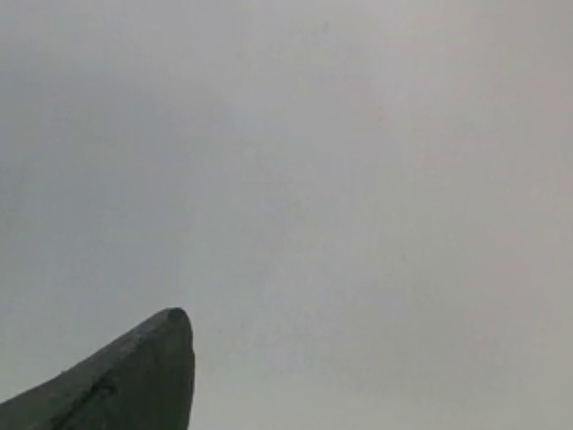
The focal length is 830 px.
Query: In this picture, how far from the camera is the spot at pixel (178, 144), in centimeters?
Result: 25.8 centimeters
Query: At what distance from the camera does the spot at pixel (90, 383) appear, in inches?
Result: 4.4 inches
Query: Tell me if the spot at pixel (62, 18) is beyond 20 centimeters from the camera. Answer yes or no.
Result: Yes
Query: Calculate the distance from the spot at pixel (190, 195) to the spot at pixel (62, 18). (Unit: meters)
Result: 0.067 meters
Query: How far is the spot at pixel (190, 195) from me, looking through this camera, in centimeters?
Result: 25.4 centimeters
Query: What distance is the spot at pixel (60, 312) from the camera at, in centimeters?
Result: 23.2 centimeters
